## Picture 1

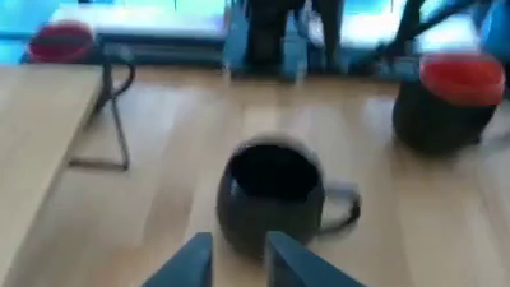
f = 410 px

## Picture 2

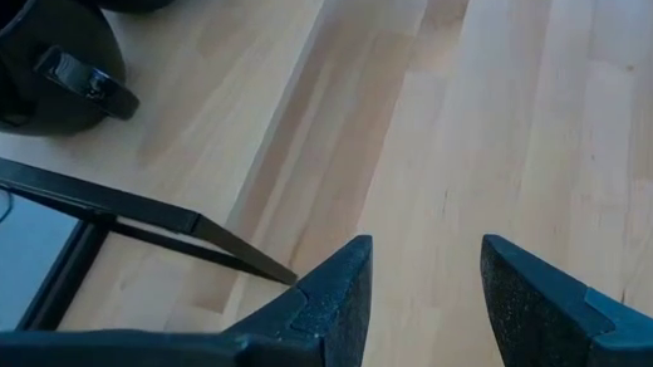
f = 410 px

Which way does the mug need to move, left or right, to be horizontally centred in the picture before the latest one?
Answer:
left
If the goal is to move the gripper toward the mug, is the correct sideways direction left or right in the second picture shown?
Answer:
left
